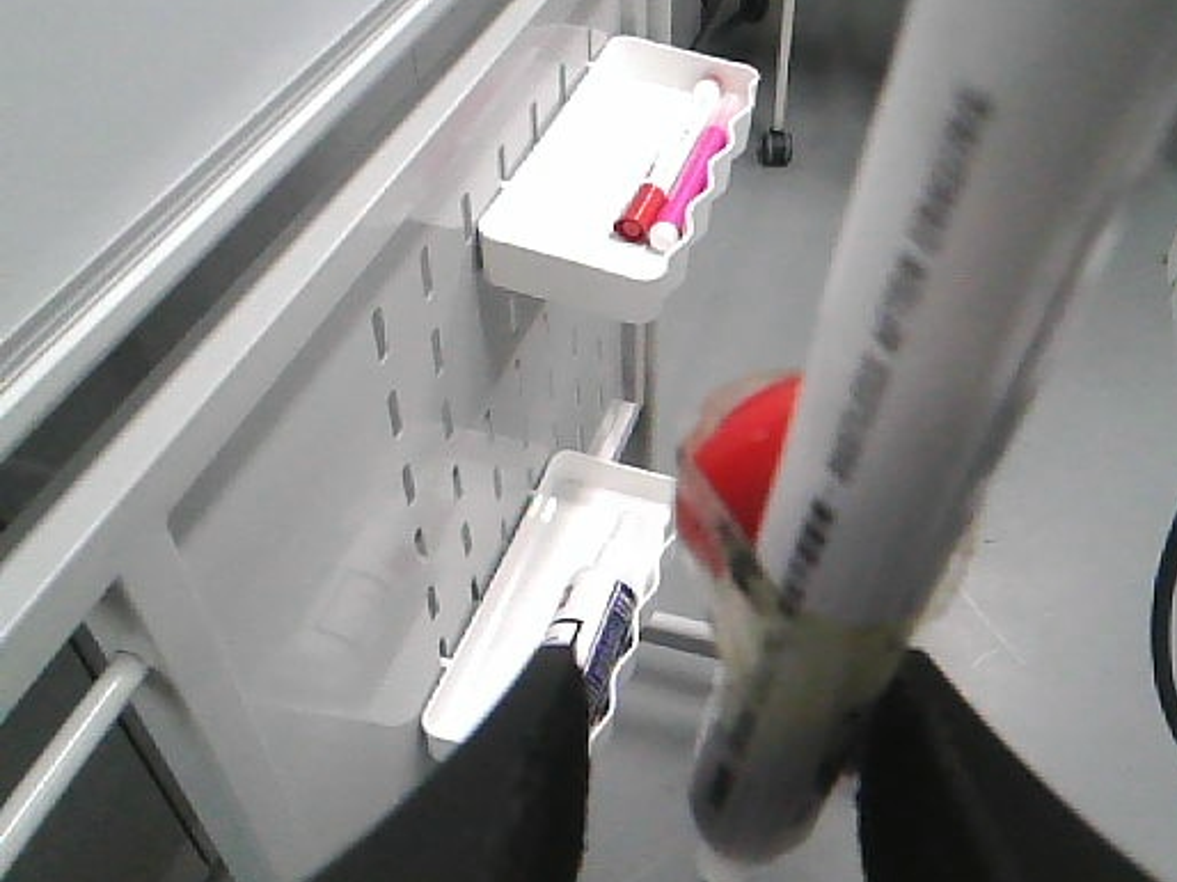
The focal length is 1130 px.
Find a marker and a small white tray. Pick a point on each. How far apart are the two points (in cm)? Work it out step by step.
Marker: at (649, 200), depth ≈ 52.8 cm
Small white tray: at (553, 246), depth ≈ 49.0 cm
Gap in the image plane ≈ 4.7 cm
Depth gap = 52.8 - 49.0 = 3.8 cm
Distance = √(gap in the image plane² + depth gap²) = √(4.7² + 3.8²) = 6.0 cm
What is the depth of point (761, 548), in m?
0.089
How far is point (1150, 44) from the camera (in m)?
0.051
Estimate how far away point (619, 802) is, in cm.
103.6
